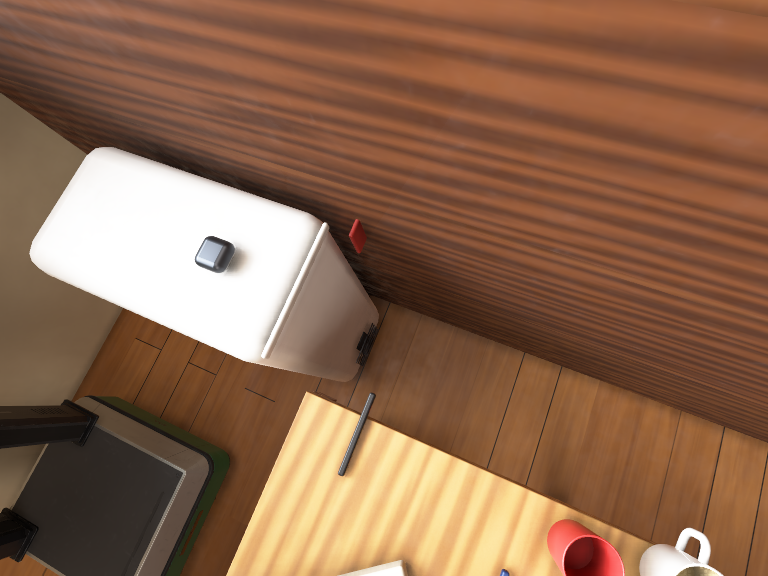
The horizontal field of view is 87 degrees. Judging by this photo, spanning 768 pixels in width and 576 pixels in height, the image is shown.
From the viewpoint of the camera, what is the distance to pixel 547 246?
61.6 cm

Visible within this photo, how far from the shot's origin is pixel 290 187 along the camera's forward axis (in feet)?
2.653

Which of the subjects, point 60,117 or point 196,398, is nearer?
point 60,117

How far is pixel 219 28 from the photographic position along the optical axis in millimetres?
440

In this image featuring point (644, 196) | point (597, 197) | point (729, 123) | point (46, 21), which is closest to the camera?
point (729, 123)

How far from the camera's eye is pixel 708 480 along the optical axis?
127.4 centimetres

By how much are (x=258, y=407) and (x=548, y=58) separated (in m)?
1.463

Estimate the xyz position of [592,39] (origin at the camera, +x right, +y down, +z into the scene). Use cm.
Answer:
(15.0, -17.8, 29.1)

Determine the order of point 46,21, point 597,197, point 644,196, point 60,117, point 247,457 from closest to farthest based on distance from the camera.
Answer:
point 644,196 < point 597,197 < point 46,21 < point 60,117 < point 247,457

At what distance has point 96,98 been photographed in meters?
0.768

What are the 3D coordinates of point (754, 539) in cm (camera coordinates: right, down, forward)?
(111.4, 75.6, 122.0)

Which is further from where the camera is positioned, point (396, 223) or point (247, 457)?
point (247, 457)

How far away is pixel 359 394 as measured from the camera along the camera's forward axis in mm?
1471

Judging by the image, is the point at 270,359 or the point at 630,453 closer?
the point at 270,359

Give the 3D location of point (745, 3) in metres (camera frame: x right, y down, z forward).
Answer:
(0.211, -0.166, 0.236)

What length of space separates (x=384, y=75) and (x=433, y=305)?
94.6 cm

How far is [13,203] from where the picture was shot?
1.174 meters

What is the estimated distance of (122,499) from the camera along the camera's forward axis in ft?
4.018

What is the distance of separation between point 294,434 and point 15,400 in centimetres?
127.2

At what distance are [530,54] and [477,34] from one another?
45 millimetres

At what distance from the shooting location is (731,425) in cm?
124.5

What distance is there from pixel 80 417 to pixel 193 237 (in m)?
0.931

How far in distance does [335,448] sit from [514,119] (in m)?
0.598
